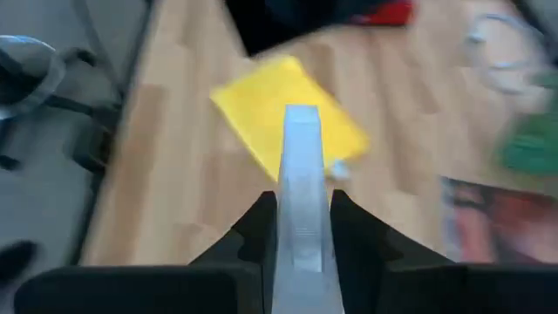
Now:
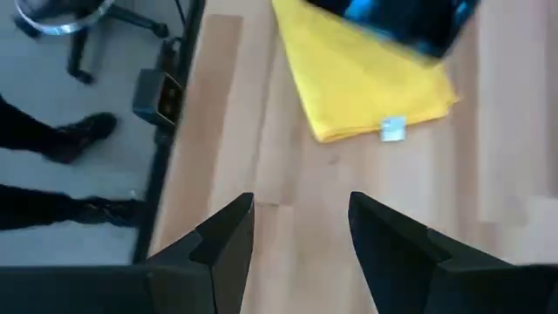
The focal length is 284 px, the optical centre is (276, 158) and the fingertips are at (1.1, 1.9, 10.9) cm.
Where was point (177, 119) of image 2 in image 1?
[110, 165]
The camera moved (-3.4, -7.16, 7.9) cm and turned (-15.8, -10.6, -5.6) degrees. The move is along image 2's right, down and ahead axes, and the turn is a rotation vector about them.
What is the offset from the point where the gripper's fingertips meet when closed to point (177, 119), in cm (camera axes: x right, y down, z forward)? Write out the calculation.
Match in image 1: (110, 165)
Lens distortion: small
Without the rotation = (110, 165) rotated by (15.8, 10.6, 5.6) degrees = (174, 75)
Shift in y = 75 − 119 = -44 px
Pixels from centre = 75 − 158 = -83 px
Depth = (focal length × move down − pixels from centre × move ahead) ÷ shift = (284 × (-7.16) − (-83) × 7.9) ÷ (-44) = (-2033.44 − (-655.7)) ÷ (-44) = -1377.74 ÷ (-44) = 31.3 cm
Right of the camera = (x − centre x) × depth ÷ focal length = (177 − 276) × 31.3 ÷ 284 = -10.9 cm
Down from the camera = (y − centre y) × depth ÷ focal length = (119 − 158) × 31.3 ÷ 284 = -4.3 cm
From the fingertips = (right, down, depth) − fingertips = (-10.9, -4.3, 31.3) − (1.1, 1.9, 10.9) = (-12.0, -6.2, 20.4) cm
Would the fingertips close on that exact spot? no
